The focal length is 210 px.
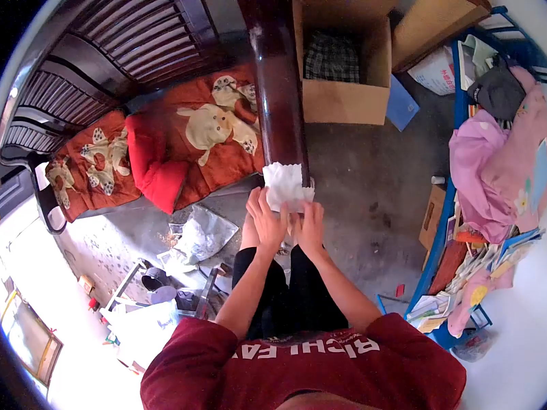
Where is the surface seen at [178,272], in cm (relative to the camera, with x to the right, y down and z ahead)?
(-70.4, 49.1, 137.5)

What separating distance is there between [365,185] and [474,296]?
2.965 feet

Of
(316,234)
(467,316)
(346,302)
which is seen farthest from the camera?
(467,316)

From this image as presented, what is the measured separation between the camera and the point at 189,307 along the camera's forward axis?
1339 mm

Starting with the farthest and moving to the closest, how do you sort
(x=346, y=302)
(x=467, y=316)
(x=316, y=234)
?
1. (x=467, y=316)
2. (x=316, y=234)
3. (x=346, y=302)

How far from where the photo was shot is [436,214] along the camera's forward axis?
3.497 feet

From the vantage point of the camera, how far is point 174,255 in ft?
3.957

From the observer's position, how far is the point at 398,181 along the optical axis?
1078 millimetres

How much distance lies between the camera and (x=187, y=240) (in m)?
1.165

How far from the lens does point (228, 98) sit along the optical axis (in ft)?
2.092

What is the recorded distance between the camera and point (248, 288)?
42.6 centimetres

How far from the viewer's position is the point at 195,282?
1453 millimetres

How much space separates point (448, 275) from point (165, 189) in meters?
1.378

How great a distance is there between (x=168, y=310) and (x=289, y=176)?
0.961 metres

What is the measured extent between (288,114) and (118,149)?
0.716 m

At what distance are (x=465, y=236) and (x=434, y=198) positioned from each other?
1.756 feet

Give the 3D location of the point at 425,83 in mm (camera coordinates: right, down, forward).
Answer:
(752, -624, 716)

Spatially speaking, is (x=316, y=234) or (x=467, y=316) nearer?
(x=316, y=234)

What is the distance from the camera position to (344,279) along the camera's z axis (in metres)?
0.466

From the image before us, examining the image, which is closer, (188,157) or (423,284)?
(188,157)

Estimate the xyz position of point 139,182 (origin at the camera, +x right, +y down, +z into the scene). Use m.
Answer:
(-0.503, -0.081, 0.662)

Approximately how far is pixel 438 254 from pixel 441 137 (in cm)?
68.8

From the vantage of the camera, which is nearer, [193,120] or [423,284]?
[193,120]
